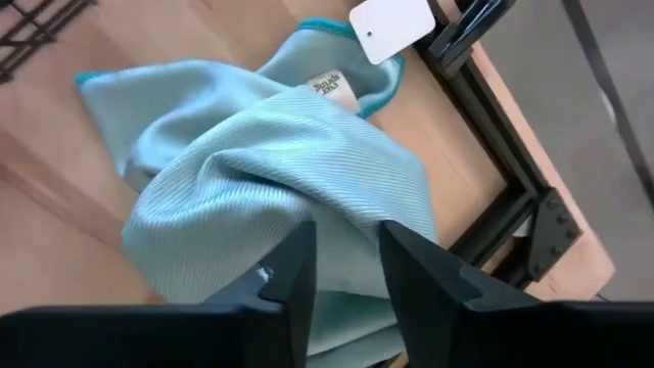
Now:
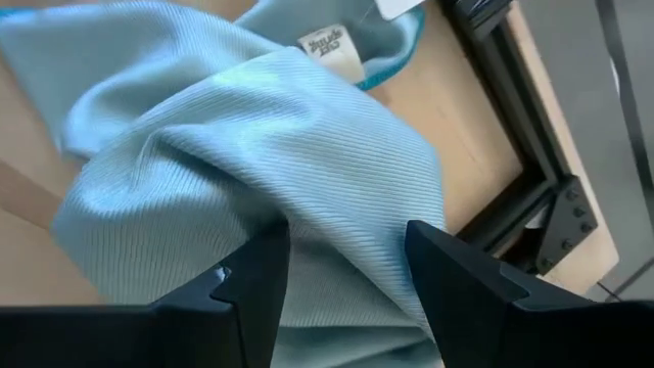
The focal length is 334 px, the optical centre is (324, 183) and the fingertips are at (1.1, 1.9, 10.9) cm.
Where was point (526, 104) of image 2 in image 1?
[499, 127]
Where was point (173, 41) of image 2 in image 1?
[212, 86]
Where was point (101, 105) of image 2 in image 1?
[159, 135]
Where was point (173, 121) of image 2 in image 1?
[223, 143]
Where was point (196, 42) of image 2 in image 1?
[229, 86]
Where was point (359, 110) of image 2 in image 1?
[366, 135]
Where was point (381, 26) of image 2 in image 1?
[370, 69]
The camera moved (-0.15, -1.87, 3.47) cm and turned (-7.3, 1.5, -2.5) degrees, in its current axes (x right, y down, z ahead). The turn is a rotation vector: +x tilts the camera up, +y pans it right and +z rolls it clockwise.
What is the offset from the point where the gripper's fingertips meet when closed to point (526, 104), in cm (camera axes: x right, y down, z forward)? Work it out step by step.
Match in image 1: (499, 127)
Lens distortion: small
With the camera's turn undone = (499, 127) rotated by (7.3, -1.5, 2.5) degrees = (496, 91)
Disparity in x = 496 − 526 = -30 px
Pixels from centre = 496 − 324 = 172 px
Depth = (focal length × move right − pixels from centre × move ahead) / disparity = (334 × (-0.15) − 172 × 3.47) / (-30) = (-50.1 − 596.84) / (-30) = -646.94 / (-30) = 21.6 cm
Right of the camera ≈ 13.2 cm
Down from the camera ≈ -5.2 cm
Offset = (right, down, depth) − fingertips = (13.2, -5.2, 21.6) − (1.1, 1.9, 10.9) = (12.1, -7.1, 10.7) cm
Between the fingers? no
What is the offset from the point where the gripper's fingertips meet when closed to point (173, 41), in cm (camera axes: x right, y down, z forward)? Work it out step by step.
Match in image 1: (212, 86)
Lens distortion: small
With the camera's turn undone = (212, 86) rotated by (7.3, -1.5, 2.5) degrees = (202, 31)
Disparity in x = 202 − 173 = 29 px
Pixels from centre = 202 − 324 = -122 px
Depth = (focal length × move right − pixels from centre × move ahead) / disparity = (334 × (-0.15) − (-122) × 3.47) / 29 = (-50.1 − (-423.34)) / 29 = 373.24 / 29 = 12.9 cm
Right of the camera = (x − centre x) × depth / focal length = (173 − 324) × 12.9 / 334 = -5.8 cm
Down from the camera = (y − centre y) × depth / focal length = (41 − 183) × 12.9 / 334 = -5.5 cm
Offset = (right, down, depth) − fingertips = (-5.8, -5.5, 12.9) − (1.1, 1.9, 10.9) = (-6.9, -7.4, 2.0) cm
Between the fingers? no
